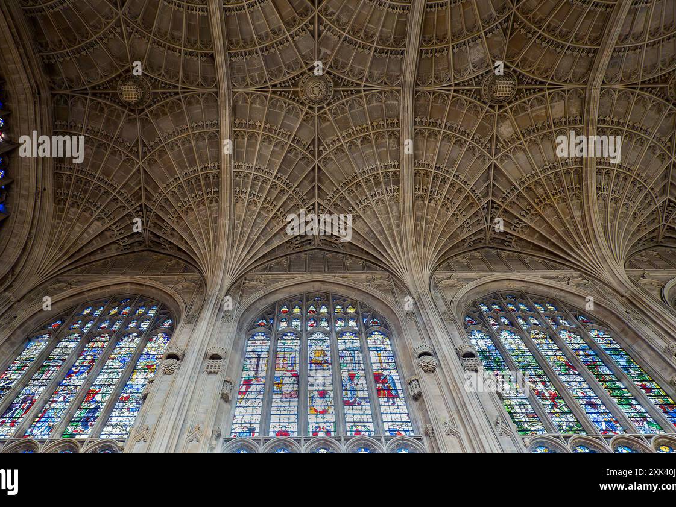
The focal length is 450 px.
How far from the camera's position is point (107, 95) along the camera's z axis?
1697 cm

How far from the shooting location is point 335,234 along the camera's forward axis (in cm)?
1933

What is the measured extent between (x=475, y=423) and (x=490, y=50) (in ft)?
44.2

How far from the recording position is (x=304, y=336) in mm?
15113

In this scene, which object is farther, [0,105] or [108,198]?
[108,198]

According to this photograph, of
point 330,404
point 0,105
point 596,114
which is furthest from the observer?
point 596,114

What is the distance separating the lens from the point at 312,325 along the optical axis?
15677 mm

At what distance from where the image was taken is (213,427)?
10715mm

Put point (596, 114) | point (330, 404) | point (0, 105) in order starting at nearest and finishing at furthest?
point (330, 404) → point (0, 105) → point (596, 114)

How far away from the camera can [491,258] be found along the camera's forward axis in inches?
751

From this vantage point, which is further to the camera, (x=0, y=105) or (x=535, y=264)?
(x=535, y=264)

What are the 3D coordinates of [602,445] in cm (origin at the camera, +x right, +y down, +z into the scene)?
(614, 448, 1070)

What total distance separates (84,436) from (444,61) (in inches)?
665

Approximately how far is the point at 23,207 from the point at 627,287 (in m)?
21.8

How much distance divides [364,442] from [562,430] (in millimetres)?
4977

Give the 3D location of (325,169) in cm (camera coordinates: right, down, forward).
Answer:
(-55, -355, 1885)

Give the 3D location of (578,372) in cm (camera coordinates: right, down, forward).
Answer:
(713, 355, 1363)

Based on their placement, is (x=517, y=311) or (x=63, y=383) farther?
(x=517, y=311)

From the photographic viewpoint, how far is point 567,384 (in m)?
13.1

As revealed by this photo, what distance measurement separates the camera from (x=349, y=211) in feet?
63.5

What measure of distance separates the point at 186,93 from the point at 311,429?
13.2 metres

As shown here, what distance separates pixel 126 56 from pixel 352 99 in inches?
339

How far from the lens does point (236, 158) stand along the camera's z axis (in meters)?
18.3
